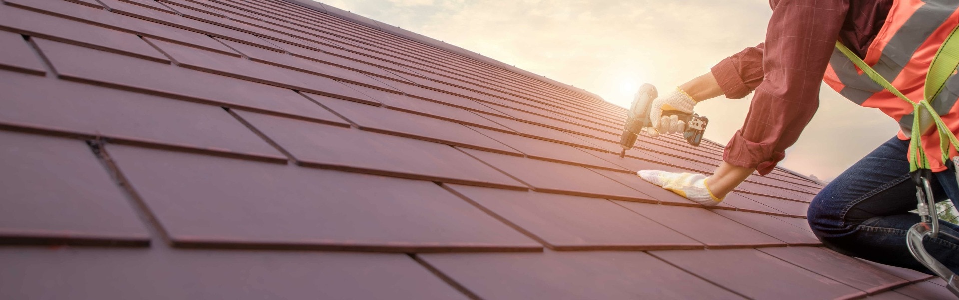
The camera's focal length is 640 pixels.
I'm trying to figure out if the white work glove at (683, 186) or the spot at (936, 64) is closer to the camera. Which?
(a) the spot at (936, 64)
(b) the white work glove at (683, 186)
(a)
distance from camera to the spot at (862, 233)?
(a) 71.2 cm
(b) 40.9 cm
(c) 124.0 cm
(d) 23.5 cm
(c)
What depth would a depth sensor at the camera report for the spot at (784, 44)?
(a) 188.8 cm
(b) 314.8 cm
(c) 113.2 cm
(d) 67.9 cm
(c)
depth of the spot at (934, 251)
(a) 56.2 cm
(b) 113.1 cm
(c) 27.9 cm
(b)
